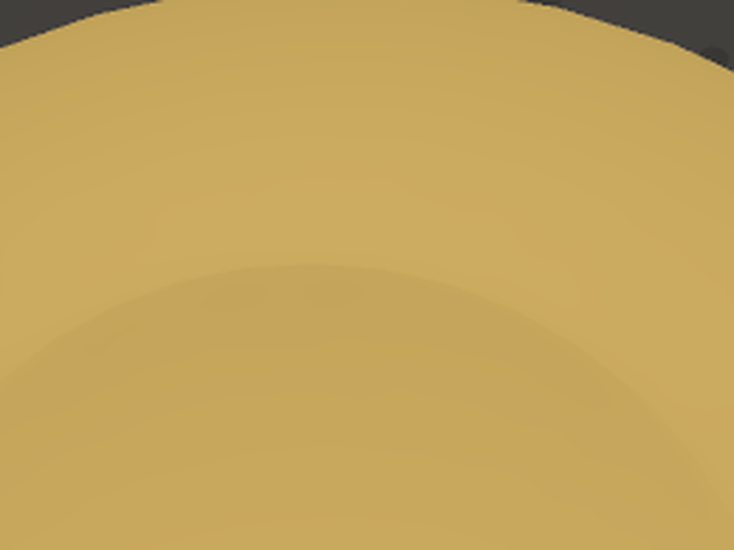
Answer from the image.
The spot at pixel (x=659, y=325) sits 181 millimetres from the camera.
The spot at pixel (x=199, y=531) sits 164 millimetres from the camera.
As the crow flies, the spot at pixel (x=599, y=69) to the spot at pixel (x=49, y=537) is 108 millimetres.
